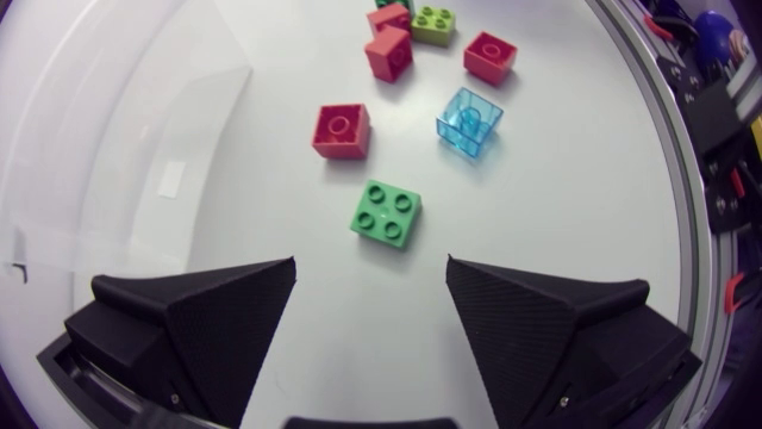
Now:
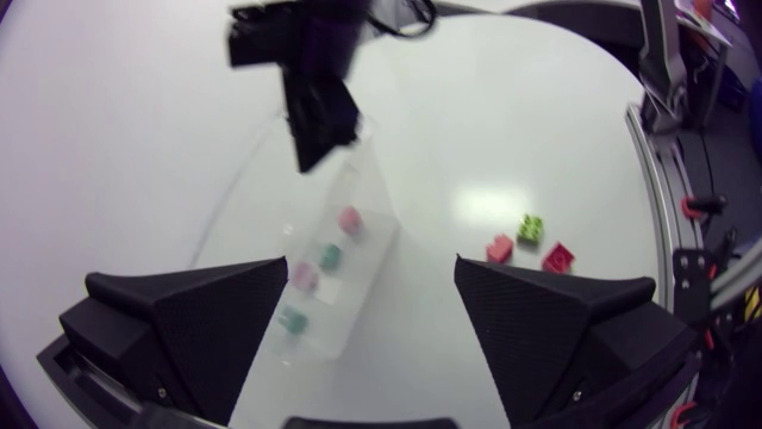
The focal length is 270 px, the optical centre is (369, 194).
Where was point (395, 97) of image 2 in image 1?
out of view
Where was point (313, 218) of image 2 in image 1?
[167, 107]
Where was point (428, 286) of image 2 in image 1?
[289, 130]
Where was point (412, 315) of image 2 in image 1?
[269, 177]
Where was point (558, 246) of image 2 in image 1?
[486, 37]
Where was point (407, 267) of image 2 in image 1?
[261, 115]
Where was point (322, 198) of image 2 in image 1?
[177, 83]
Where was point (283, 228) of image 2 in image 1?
[141, 132]
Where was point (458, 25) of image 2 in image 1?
out of view
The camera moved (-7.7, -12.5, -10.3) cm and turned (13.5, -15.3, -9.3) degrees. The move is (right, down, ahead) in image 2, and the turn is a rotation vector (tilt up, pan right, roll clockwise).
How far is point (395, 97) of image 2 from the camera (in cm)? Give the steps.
Match in image 1: out of view, so can't triangulate
Depth by eye ~ 59.3 cm
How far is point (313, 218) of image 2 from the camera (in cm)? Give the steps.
Match in image 1: (167, 107)
Lens distortion: too large to triangulate
Depth by eye ~ 47.5 cm
